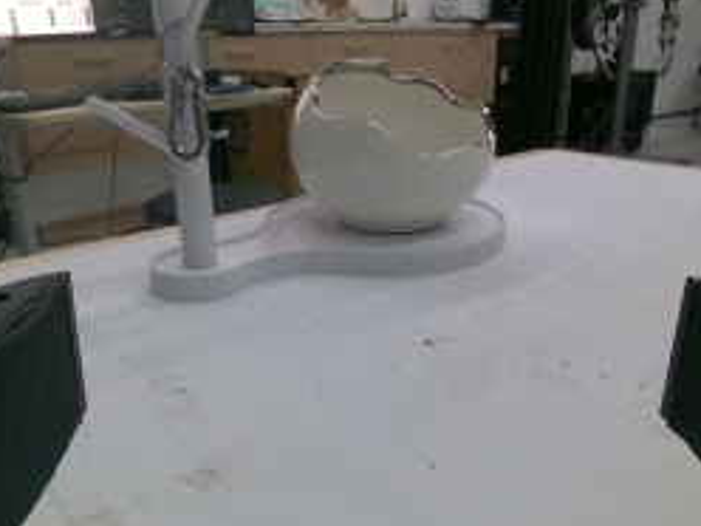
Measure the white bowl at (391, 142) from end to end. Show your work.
True span ≈ 12.1 cm
Endpoints: (298, 113), (473, 191)
Span in pixels = √((473 - 298)² + (191 - 113)²) = 192 px
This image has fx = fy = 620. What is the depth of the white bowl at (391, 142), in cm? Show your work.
Distance = focal length · true span / span in pixels = 620 · 12.1 / 192 = 39.1 cm
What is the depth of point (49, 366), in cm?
8.1
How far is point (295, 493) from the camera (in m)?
0.197
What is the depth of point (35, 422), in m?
0.077
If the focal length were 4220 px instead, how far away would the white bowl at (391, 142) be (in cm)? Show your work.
Distance = focal length · true span / span in pixels = 4220 · 12.1 / 192 = 265.9 cm
